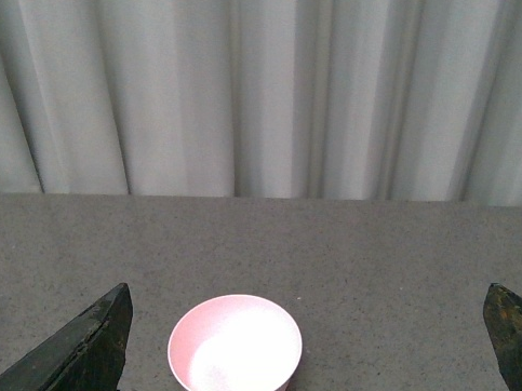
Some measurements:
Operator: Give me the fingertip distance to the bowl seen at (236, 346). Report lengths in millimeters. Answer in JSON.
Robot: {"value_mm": 365}
